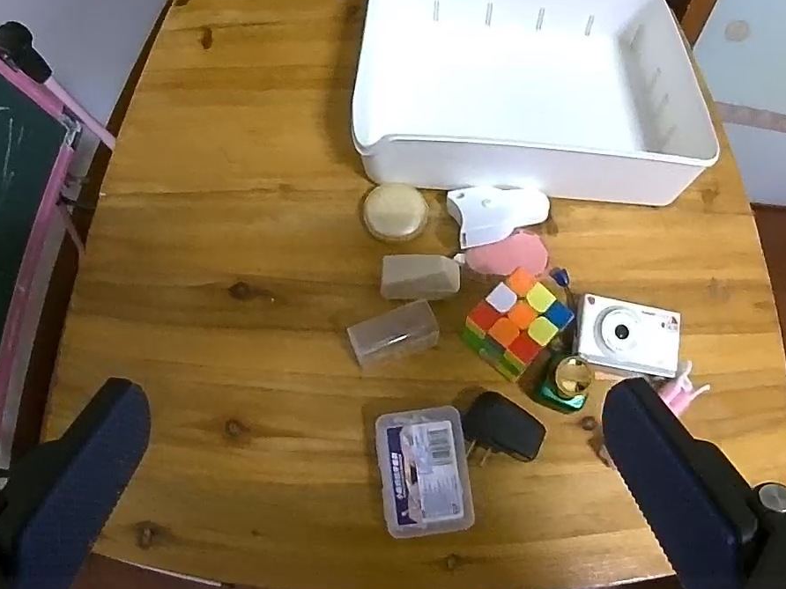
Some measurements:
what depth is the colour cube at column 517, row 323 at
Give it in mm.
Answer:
361 mm.
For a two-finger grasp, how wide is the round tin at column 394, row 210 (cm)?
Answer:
5.6 cm.
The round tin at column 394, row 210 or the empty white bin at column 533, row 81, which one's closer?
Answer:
The round tin.
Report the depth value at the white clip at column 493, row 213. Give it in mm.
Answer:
432 mm.
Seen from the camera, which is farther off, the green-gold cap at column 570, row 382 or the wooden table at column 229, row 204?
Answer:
The wooden table.
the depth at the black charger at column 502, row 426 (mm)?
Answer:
358 mm.
